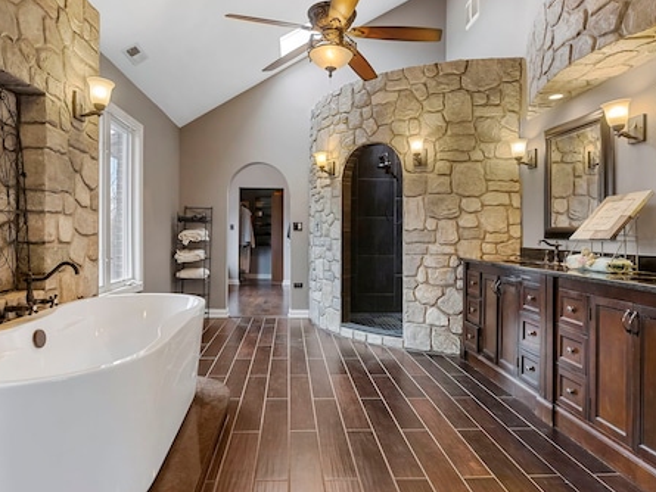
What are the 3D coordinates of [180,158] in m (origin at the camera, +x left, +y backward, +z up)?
(2.14, -5.77, 1.27)

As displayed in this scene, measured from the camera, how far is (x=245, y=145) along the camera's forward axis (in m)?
5.83

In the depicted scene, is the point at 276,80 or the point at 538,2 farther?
the point at 276,80

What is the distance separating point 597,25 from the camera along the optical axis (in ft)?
8.26

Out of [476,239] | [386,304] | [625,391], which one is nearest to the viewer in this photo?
[625,391]

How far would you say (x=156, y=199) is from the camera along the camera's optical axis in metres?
5.06

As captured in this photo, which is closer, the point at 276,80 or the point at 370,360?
the point at 370,360

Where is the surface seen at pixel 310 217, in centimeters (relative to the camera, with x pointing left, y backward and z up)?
(25, -556, 40)

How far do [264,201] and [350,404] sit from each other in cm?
805

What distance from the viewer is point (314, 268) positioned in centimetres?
532

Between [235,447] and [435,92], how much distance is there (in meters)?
3.68

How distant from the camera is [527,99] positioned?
390 centimetres

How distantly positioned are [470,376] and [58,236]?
330 cm

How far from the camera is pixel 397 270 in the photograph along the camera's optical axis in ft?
18.7

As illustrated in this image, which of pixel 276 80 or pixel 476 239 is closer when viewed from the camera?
pixel 476 239

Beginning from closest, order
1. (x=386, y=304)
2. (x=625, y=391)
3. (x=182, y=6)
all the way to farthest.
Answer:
(x=625, y=391), (x=182, y=6), (x=386, y=304)

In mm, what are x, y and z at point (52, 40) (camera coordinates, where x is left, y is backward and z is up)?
(1735, -2448, 1294)

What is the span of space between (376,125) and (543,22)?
1.77 metres

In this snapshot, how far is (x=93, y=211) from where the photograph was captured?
3043 mm

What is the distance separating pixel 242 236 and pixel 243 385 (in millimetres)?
6681

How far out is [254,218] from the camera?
33.3 ft

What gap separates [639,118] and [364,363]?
9.05 ft

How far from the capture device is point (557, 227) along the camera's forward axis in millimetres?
3519
